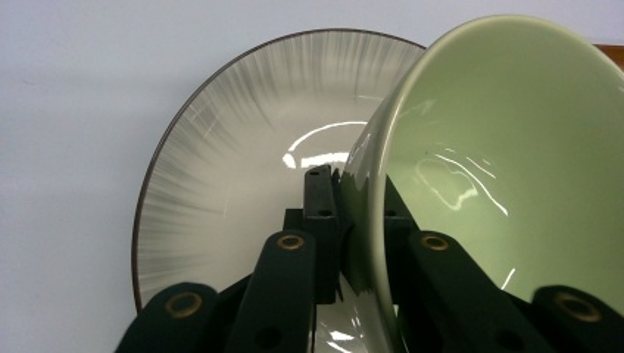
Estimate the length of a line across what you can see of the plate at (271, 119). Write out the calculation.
Actual size ≈ 13.5 cm
Opposite edges: (134, 285), (353, 31)
Size in pixels = sqrt((353 - 134)^2 + (285 - 31)^2) = 335 px
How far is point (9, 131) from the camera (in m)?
0.127
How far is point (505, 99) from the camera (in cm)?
13.8
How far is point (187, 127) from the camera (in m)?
0.120
